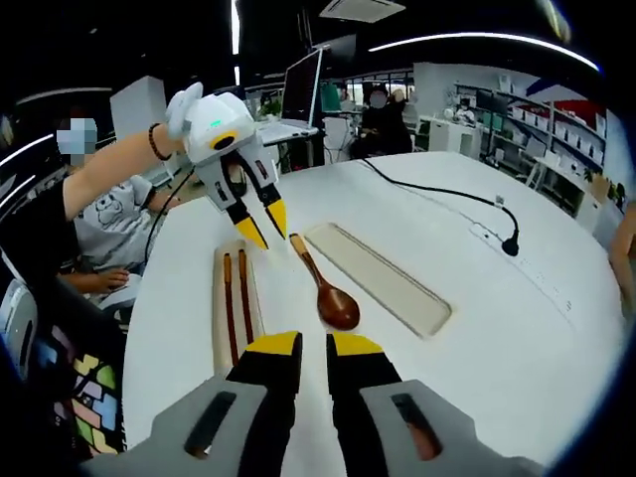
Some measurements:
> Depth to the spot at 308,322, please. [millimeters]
204 mm
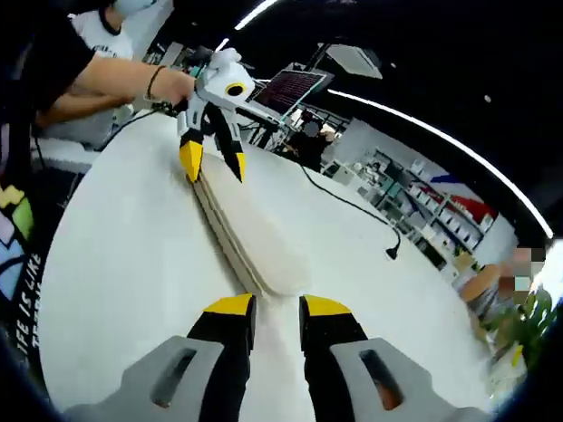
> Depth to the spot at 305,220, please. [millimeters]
342 mm
